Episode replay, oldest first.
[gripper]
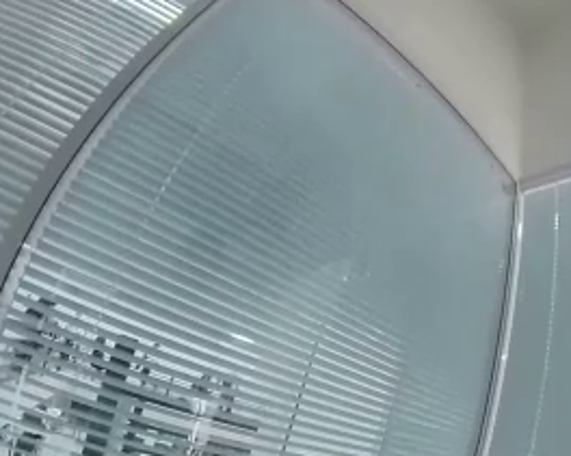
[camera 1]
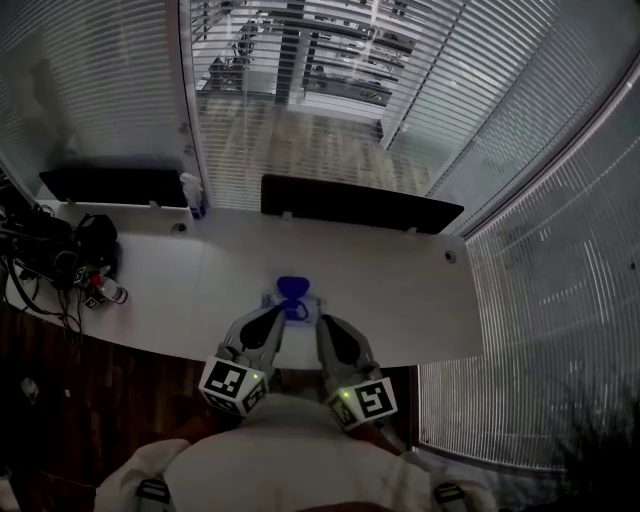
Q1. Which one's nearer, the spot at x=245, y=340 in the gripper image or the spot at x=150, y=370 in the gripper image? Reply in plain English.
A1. Comparing the spot at x=245, y=340 in the gripper image with the spot at x=150, y=370 in the gripper image, the nearer to the camera is the spot at x=150, y=370 in the gripper image.

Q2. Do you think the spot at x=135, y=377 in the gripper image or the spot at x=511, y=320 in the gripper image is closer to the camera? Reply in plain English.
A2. Between the spot at x=135, y=377 in the gripper image and the spot at x=511, y=320 in the gripper image, the lens is nearest to the spot at x=135, y=377 in the gripper image.

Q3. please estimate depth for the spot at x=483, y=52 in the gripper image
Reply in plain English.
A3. The spot at x=483, y=52 in the gripper image appears at a camera distance of 1.355 m.

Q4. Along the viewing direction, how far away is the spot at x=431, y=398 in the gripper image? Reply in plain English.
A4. From the lens, the spot at x=431, y=398 in the gripper image is about 0.685 m away.

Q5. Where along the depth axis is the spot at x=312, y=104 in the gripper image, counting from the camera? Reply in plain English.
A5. The distance from the camera to the spot at x=312, y=104 in the gripper image is 0.791 m.

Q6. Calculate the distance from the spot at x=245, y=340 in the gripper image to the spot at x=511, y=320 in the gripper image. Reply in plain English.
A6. The direct distance between the spot at x=245, y=340 in the gripper image and the spot at x=511, y=320 in the gripper image works out to 0.887 m.

